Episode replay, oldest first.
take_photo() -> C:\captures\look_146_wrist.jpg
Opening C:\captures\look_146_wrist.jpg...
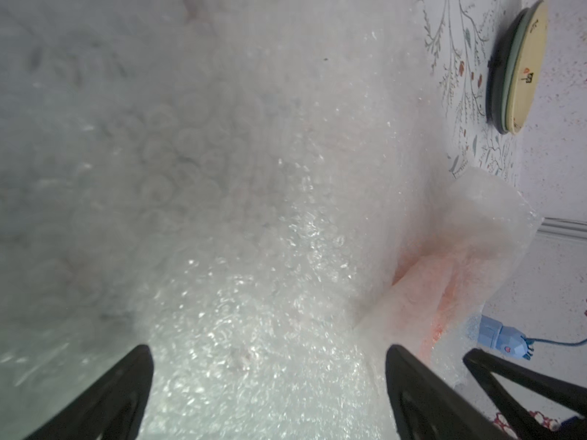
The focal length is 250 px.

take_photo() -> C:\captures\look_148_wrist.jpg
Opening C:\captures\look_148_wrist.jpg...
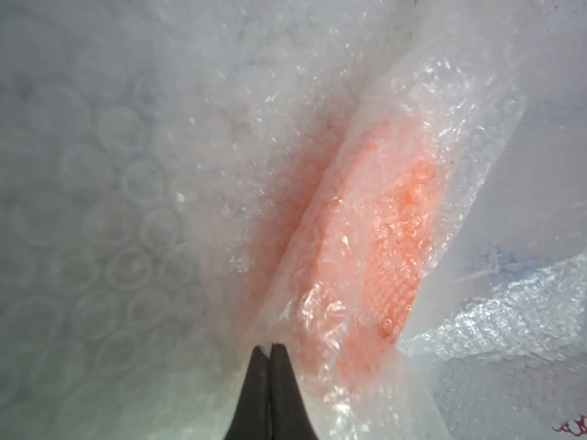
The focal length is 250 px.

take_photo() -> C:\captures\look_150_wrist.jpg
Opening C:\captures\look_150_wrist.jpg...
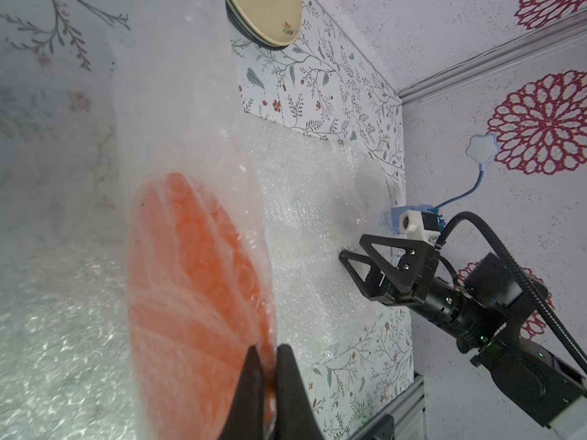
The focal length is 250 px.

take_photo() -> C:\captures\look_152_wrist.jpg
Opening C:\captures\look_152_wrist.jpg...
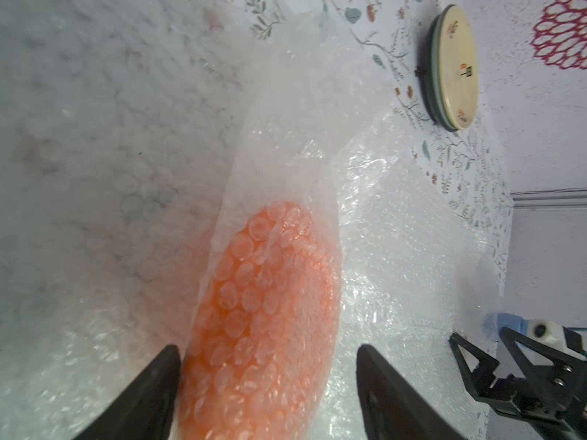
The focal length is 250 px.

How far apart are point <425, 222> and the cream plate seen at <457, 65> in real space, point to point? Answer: ~201 mm
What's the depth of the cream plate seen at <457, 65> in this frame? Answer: ~340 mm
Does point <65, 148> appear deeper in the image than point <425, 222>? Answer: no
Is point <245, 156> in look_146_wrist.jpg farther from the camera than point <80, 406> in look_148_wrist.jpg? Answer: yes
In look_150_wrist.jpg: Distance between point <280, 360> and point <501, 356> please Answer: ~363 mm
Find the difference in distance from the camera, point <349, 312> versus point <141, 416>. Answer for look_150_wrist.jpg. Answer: ~234 mm
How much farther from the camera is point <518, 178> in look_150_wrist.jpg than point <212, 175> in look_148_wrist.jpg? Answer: 520 mm
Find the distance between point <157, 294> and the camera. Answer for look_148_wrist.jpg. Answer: ~74 mm
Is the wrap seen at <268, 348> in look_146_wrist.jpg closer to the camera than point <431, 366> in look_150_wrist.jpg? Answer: yes
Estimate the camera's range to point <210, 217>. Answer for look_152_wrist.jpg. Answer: ~148 mm
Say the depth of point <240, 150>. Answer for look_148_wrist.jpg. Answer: ~85 mm
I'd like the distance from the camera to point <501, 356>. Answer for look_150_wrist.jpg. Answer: ~318 mm
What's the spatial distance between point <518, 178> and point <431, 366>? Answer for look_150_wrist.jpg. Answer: ~471 mm
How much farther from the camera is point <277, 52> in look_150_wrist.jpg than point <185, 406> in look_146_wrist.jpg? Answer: 228 mm
